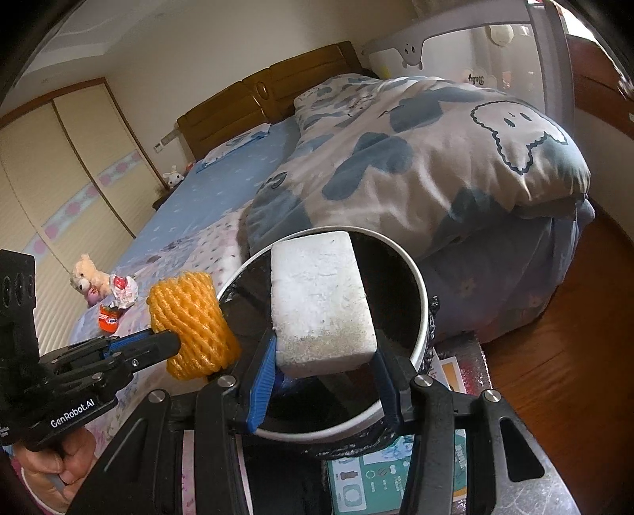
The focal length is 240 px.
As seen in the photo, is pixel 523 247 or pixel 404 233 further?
pixel 523 247

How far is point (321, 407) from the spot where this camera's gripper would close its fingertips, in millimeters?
51

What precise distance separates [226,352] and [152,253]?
2.596 feet

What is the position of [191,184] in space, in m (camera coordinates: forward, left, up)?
(1.413, 0.894, 0.593)

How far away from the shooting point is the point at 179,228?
33.01 inches

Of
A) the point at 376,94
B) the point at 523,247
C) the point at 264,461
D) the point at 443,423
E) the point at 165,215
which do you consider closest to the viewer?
the point at 443,423

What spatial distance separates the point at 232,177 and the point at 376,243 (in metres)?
1.017

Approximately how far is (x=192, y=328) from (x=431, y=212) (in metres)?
0.255

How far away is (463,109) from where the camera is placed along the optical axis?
266 millimetres

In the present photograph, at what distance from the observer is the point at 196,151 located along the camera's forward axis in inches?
76.62

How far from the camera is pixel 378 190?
10.20 inches

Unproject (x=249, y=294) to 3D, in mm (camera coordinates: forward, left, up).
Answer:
(258, 79, -25)

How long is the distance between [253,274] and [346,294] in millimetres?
164

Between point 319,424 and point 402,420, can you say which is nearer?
point 402,420

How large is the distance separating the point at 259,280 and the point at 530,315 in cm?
63.9

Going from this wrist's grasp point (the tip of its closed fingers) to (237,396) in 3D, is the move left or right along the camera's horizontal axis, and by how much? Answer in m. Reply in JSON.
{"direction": "left", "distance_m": 0.030}

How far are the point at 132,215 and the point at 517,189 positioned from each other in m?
2.544

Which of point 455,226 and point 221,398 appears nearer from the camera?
point 221,398

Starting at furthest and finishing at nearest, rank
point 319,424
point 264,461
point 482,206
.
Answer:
point 482,206 > point 264,461 > point 319,424

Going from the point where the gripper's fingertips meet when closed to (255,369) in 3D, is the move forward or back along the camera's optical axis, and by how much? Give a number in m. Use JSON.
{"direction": "back", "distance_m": 0.046}

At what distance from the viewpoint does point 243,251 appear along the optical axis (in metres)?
0.367

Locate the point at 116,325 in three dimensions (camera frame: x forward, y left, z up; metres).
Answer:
(0.352, 0.415, -0.108)

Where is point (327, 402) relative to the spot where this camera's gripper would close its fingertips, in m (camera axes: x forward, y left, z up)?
(0.011, -0.002, -0.047)

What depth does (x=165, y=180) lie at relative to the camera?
2184 millimetres

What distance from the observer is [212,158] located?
1646mm

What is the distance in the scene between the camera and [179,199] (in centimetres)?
124.3

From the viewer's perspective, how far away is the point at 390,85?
0.646 metres
